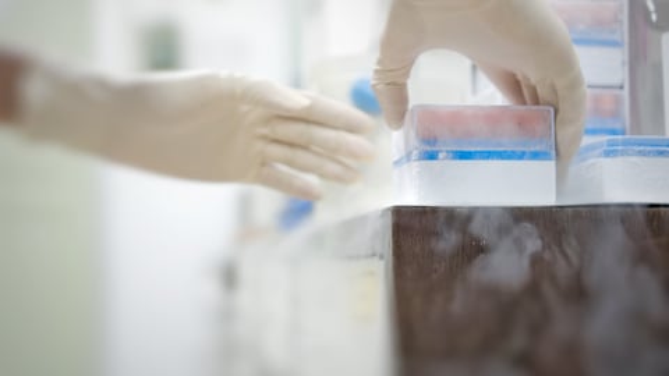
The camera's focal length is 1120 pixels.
Query: I'm curious how long the container lid at (477, 134) is.
Result: That's around 13.2 cm.
Query: camera to the container lid at (477, 134) distance pls
Result: Its depth is about 94.2 cm.
